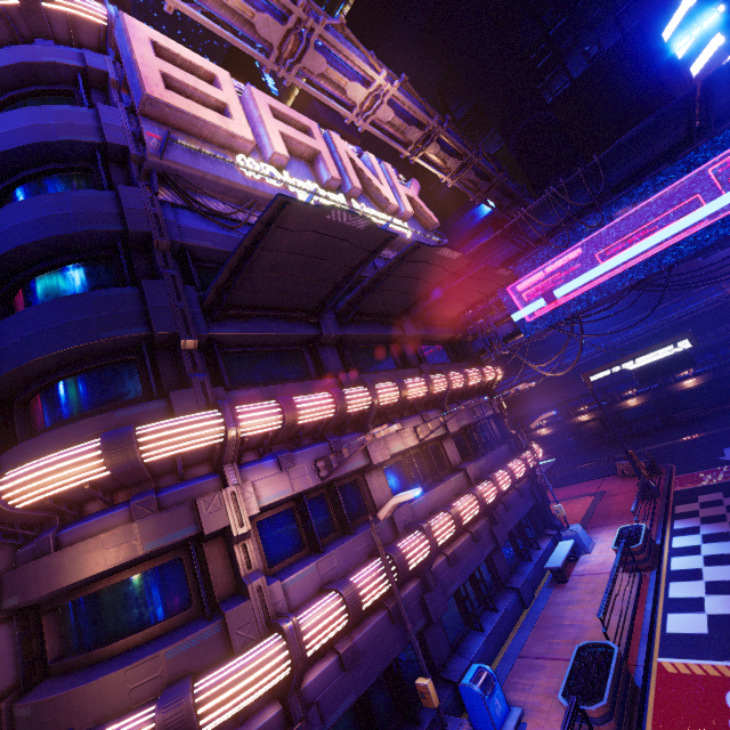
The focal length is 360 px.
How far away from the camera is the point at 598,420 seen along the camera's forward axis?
137ft

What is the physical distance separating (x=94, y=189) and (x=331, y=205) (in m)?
6.50

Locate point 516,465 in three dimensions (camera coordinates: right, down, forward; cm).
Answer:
(679, 454, 1641)

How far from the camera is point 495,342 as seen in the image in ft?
83.8

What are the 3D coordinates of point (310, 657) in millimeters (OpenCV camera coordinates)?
(-1105, 5968, 7445)

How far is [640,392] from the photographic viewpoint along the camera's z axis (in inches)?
1539

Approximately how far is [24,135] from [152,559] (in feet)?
36.8

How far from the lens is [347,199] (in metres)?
16.2

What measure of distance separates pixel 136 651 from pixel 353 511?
5.99m

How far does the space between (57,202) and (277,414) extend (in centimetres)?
764

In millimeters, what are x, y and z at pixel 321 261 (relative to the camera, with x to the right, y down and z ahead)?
(-1237, -2908, 10281)

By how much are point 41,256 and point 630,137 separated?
2176 centimetres

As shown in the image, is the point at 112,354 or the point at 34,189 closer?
the point at 112,354

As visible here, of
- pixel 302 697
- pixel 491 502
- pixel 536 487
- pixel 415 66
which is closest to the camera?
pixel 302 697

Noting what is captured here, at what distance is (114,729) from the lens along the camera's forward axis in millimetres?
5883

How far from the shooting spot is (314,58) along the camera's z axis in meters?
15.9

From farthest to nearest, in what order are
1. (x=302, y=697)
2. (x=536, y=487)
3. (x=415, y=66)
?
(x=415, y=66)
(x=536, y=487)
(x=302, y=697)

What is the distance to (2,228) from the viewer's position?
29.2 ft

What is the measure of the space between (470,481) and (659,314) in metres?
34.7

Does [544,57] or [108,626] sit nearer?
[108,626]

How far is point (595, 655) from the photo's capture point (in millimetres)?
8797

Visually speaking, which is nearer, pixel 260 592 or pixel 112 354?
pixel 260 592

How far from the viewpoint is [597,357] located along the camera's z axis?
134 ft
